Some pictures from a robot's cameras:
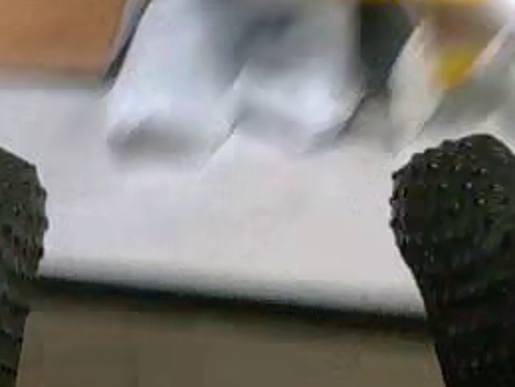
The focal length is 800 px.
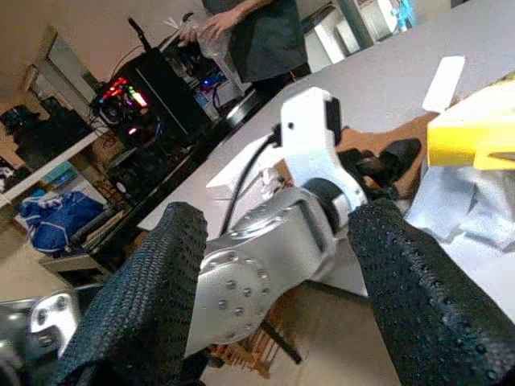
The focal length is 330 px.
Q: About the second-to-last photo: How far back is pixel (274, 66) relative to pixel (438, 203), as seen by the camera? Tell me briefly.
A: Pixel (274, 66) is farther by 14.6 cm.
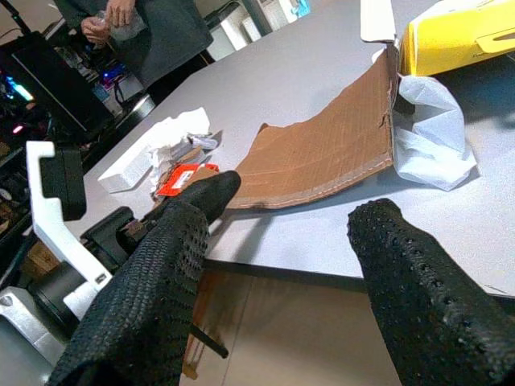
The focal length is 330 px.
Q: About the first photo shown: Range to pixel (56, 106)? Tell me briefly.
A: The camera is 26.7 cm from pixel (56, 106).
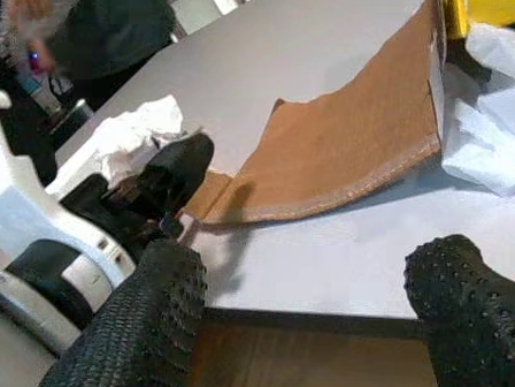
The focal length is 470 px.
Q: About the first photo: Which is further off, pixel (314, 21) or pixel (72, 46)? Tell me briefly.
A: Looks like pixel (72, 46).
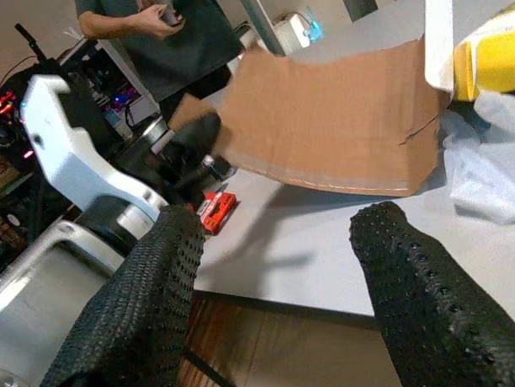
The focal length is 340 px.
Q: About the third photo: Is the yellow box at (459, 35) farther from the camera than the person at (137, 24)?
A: No.
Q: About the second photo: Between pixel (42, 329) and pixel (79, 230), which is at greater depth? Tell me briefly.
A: That's pixel (79, 230).
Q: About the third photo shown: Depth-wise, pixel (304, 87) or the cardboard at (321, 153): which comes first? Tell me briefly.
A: The cardboard at (321, 153) is closer to the camera.
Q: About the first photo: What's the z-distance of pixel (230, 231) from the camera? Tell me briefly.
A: Depth: 21.7 cm.
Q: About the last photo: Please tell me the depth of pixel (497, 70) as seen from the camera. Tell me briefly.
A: About 18.0 cm.
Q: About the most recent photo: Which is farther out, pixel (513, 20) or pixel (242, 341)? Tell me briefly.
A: The farther one is pixel (242, 341).
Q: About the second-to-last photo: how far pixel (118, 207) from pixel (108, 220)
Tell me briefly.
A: Straight line: 1.3 cm.
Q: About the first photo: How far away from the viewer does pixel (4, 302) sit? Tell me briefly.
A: Roughly 8.1 cm.
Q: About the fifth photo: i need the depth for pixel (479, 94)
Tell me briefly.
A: About 18.6 cm.
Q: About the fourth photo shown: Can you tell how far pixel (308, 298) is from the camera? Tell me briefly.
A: Pixel (308, 298) sits about 20.7 cm away.
